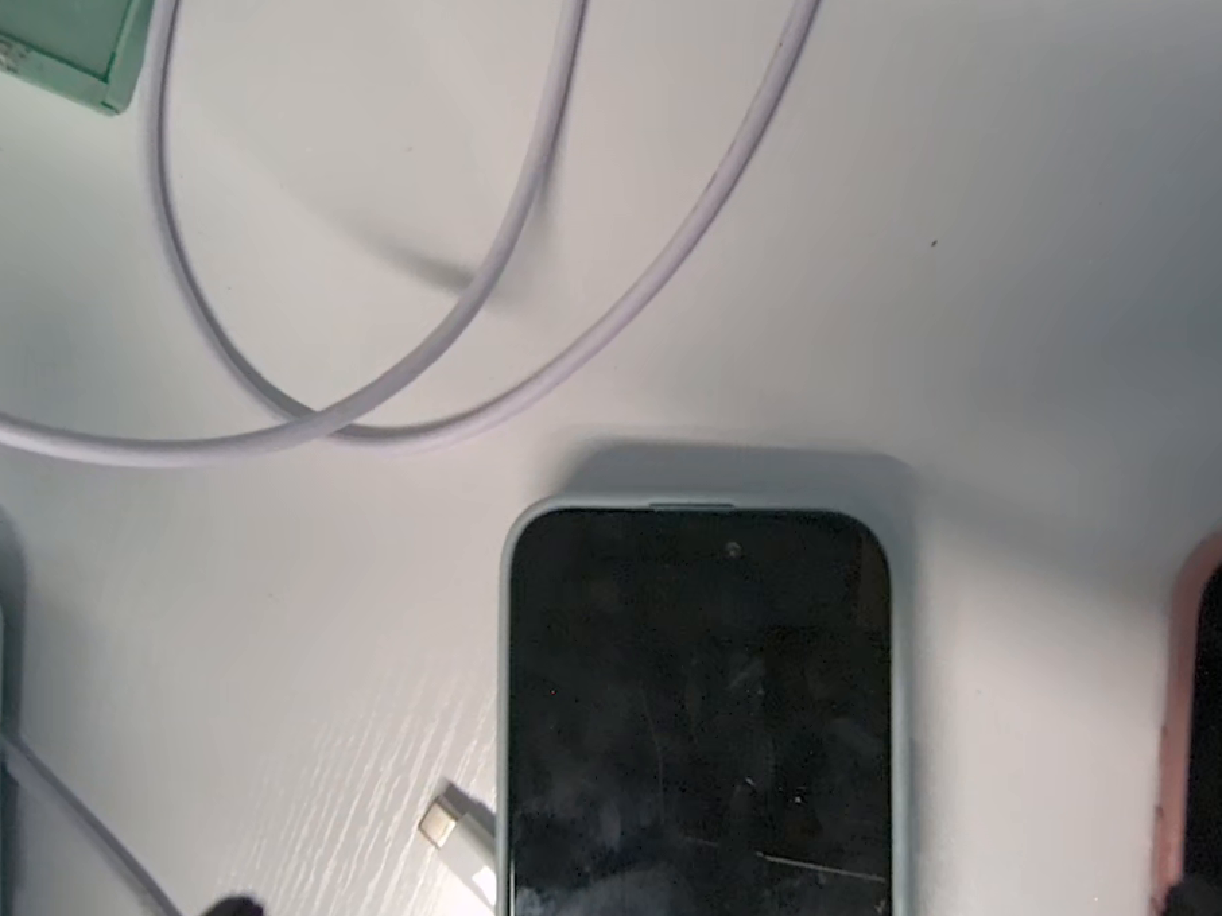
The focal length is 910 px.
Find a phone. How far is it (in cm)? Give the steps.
Pixel: (699, 795)
Opposite edges: (500, 845), (902, 845)
Apparent span = 902 - 500 = 402 px
Physical span ~ 7.4 cm
Distance from the camera = focal length * physical span / apparent span = 910 * 7.4 / 402 = 16.8 cm
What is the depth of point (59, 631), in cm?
21.6
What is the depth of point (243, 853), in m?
0.199
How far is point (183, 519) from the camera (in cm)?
20.7
